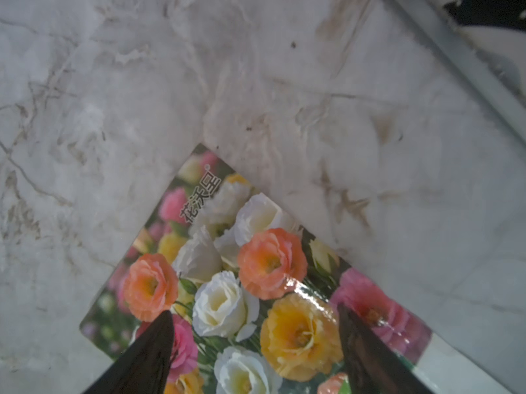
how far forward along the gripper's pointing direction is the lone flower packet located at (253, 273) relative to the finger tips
1.5 centimeters.

